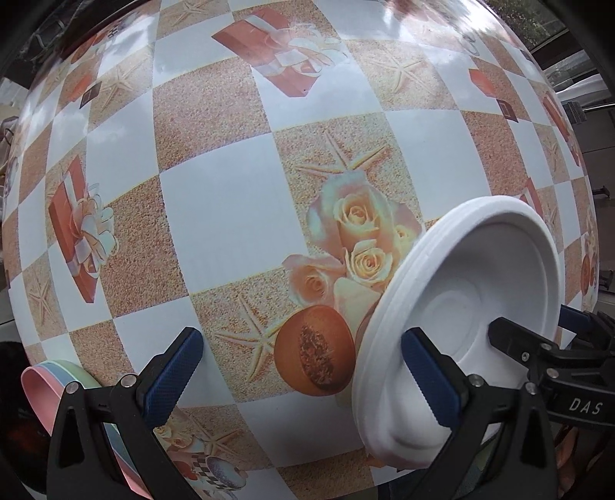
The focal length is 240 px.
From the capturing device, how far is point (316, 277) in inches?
4.25

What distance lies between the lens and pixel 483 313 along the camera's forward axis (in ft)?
0.354

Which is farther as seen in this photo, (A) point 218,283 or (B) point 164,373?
(A) point 218,283

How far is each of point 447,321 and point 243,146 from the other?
13.8 centimetres

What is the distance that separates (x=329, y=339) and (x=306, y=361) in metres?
0.016

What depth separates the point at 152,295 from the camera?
104 mm

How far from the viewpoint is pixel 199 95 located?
0.098 meters

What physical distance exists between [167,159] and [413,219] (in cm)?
13.0

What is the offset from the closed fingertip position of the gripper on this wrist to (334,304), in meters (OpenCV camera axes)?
(0.016, -0.015, -0.021)

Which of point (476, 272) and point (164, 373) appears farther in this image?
point (476, 272)

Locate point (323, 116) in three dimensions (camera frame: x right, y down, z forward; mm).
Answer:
(11, -73, 103)

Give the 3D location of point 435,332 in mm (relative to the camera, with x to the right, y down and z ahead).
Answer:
(71, 38, 107)

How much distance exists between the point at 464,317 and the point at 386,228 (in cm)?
6.9

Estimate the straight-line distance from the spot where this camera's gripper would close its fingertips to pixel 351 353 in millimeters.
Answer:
34

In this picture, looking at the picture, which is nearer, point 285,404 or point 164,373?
point 164,373

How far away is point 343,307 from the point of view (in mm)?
110

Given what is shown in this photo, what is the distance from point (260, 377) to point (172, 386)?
48mm

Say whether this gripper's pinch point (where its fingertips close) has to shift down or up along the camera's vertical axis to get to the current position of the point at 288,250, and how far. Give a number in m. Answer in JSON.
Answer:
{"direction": "up", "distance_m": 0.040}

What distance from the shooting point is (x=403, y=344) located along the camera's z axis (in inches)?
3.98

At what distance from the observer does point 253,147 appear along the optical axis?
0.335ft

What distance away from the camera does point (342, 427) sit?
0.114 meters

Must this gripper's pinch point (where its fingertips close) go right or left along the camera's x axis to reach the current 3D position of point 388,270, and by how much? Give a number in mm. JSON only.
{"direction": "right", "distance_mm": 42}

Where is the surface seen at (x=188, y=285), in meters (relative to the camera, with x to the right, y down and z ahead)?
(-0.054, 0.011, 0.105)

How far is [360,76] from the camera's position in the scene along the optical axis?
102 mm

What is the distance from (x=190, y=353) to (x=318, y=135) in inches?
4.70
